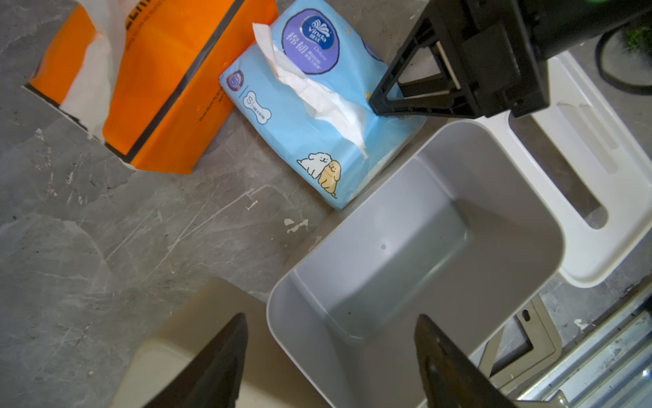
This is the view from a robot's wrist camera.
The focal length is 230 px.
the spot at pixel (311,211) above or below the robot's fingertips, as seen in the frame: Above.
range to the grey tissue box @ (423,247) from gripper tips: 6.8 in.
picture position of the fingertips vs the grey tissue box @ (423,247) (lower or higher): Lower.
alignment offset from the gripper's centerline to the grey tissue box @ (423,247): 3.9 in right, then 2.4 in down.
